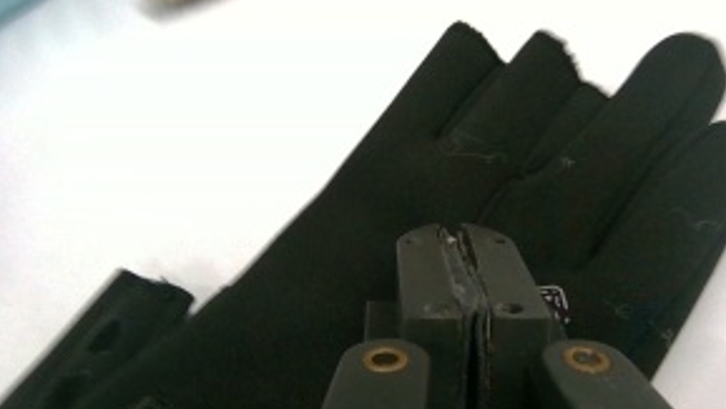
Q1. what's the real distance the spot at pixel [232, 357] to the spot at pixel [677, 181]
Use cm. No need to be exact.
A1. Roughly 11 cm in a straight line.

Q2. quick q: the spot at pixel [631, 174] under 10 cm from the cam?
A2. no

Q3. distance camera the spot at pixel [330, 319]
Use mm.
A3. Looks like 131 mm.

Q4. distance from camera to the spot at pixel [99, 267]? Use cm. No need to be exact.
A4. Looks like 18 cm.

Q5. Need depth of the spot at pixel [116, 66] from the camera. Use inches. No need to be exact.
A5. I'd say 9 in.

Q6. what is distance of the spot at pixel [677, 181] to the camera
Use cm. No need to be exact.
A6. 13 cm or so.

